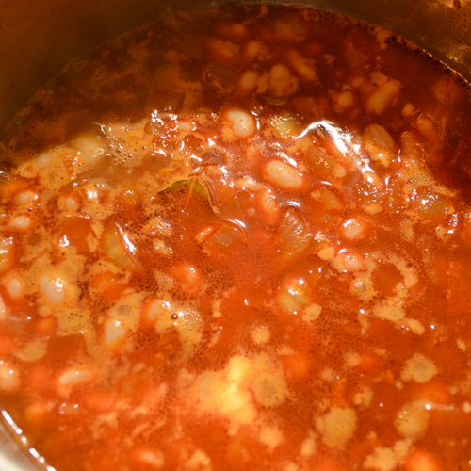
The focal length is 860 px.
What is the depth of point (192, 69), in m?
0.30
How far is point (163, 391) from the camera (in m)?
0.26
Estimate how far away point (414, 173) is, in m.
0.29
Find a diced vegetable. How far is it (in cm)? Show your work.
Position in the image: (292, 234)
Edge pixels: (291, 257), (293, 207)
Size in the image = √((293 - 291)² + (257 - 207)²) = 50 px
True size ≈ 1.6 cm
Distance from the camera = focal length · true size / size in the image = 860 · 1.6 / 50 = 27.5 cm
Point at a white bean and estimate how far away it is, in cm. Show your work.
Position in the image: (284, 174)
Edge pixels: (265, 166), (302, 185)
Size in the image = √((302 - 265)² + (185 - 166)²) = 42 px
True size ≈ 1.4 cm
Distance from the camera = focal length · true size / size in the image = 860 · 1.4 / 42 = 28.7 cm
